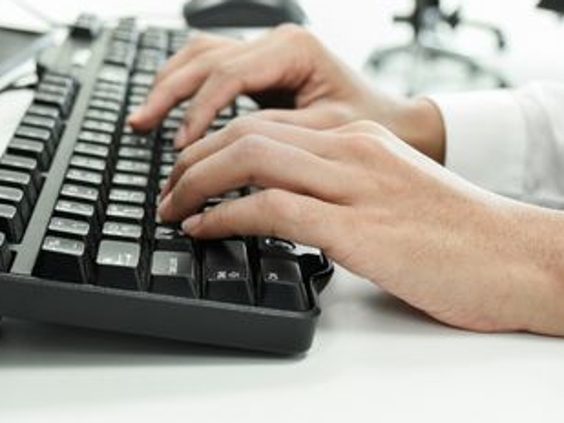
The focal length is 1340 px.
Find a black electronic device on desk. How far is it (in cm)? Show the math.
Position in the image: (110, 221)
Opposite edges: (8, 144), (307, 349)
Size in the image = √((307 − 8)² + (349 − 144)²) = 363 px
Physical size ≈ 18.6 cm
Depth = focal length × physical size ÷ size in the image = 1340 × 18.6 ÷ 363 = 68.7 cm
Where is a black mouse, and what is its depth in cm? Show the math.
Position in the image: (243, 8)
Opposite edges: (183, 10), (300, 6)
Size in the image = √((300 − 183)² + (10 − 6)²) = 117 px
Physical size ≈ 9.7 cm
Depth = focal length × physical size ÷ size in the image = 1340 × 9.7 ÷ 117 = 111.1 cm
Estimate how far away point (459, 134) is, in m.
0.862
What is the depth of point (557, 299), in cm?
69.8
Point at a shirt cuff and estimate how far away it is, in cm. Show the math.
Position in the image: (484, 139)
Opposite edges: (460, 93), (515, 196)
Size in the image = √((515 − 460)² + (196 − 93)²) = 117 px
Physical size ≈ 7.4 cm
Depth = focal length × physical size ÷ size in the image = 1340 × 7.4 ÷ 117 = 84.8 cm
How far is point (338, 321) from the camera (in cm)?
69.9
